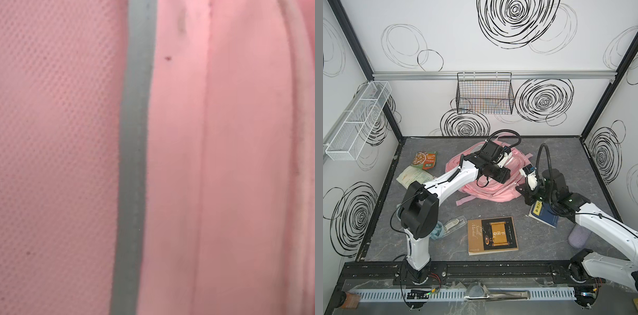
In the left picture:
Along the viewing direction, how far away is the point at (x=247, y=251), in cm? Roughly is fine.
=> 10
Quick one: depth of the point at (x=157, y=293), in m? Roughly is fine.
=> 0.11
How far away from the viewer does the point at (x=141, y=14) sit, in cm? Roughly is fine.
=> 11
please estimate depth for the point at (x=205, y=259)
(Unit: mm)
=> 106
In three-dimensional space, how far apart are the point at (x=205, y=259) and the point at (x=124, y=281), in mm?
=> 27
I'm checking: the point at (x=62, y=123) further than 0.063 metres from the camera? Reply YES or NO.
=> YES
